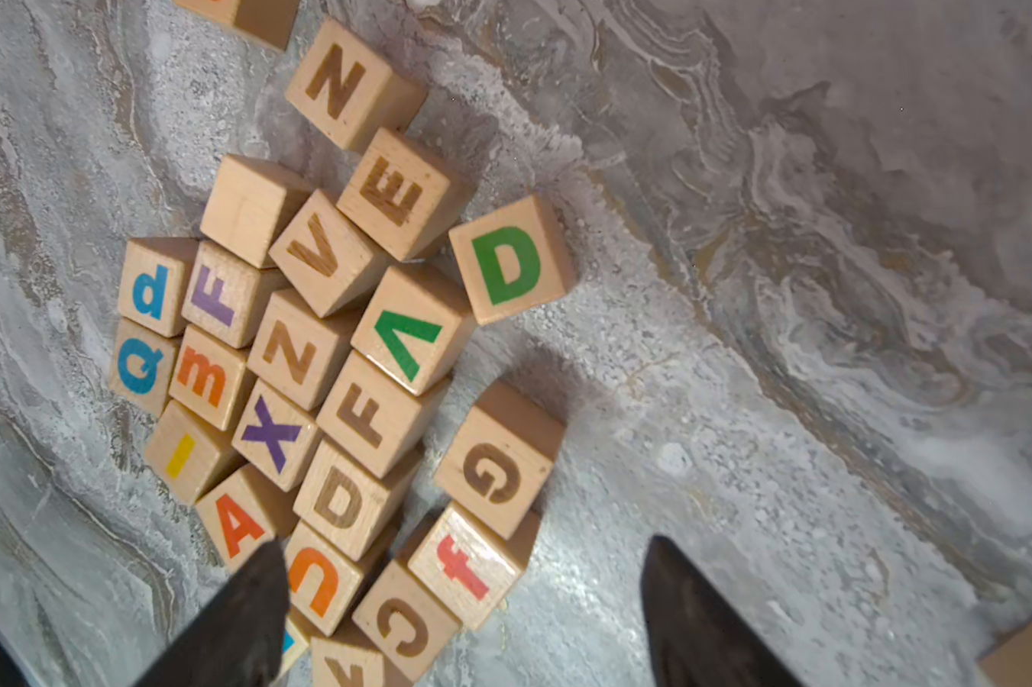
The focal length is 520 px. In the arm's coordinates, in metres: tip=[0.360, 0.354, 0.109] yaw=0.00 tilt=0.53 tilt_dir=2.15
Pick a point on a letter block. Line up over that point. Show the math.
Letter block: at (352, 96)
Going straight down, the gripper lands at: (523, 451)
Offset right in the picture ≈ -0.056 m
Offset up in the picture ≈ 0.103 m
Picture right, in the arm's axes = (cos(yaw), sin(yaw)) = (cos(0.00), sin(0.00)) = (1.000, 0.000)
Picture up, in the arm's axes = (-sin(yaw), cos(yaw)) = (0.000, 1.000)
Move = offset right × picture right + offset up × picture up = -0.056 × (1.000, 0.000) + 0.103 × (0.000, 1.000) = (-0.056, 0.103) m
Goal = tip + move = (0.360, 0.354) + (-0.056, 0.103) = (0.304, 0.457) m
Length of the move = √((-0.056)² + 0.103²) = 0.117 m
Lined up to begin with (within 0.02 m)? 0.117 ≥ 0.02, so no
